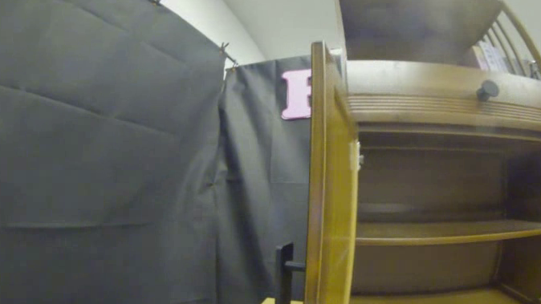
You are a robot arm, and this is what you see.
camera proximity the point at <144, 297> vs the point at <256, 107>: the point at <144, 297>
depth at the point at <273, 89>: 71 inches
camera-to-point at <473, 192> distance: 28 inches
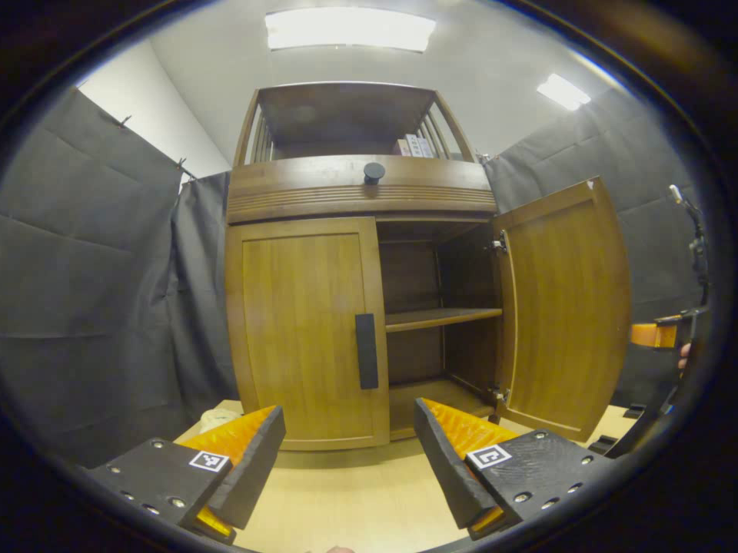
camera proximity the point at <447, 302> vs the shelf at <439, 316>: the shelf at <439, 316>
depth at the shoe cabinet at <359, 200>: 21 inches
camera-to-point at <338, 177> distance: 21 inches
